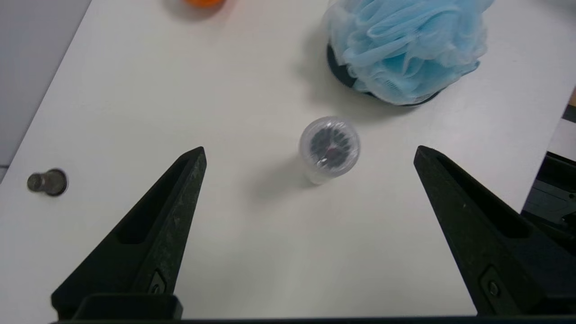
Operator: Find the depth of the point at (342, 76). Spell it out.
Robot: thirty-two centimetres
Operator: Between pixel (493, 63) and pixel (134, 289), what's closest to the camera?
Robot: pixel (134, 289)
Operator: Along the viewing direction, how far away is the small metal stud at (47, 182)? Spell it out.
Robot: thirty-five centimetres
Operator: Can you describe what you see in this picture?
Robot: A white tabletop seen between two black gripper fingers, with a small clear cylindrical object in the middle, a light blue mesh bath puff on something dark, a small metal piece on the left and part of an orange object at the top edge.
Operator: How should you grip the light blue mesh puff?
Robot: Close gently around its soft, squashy middle.
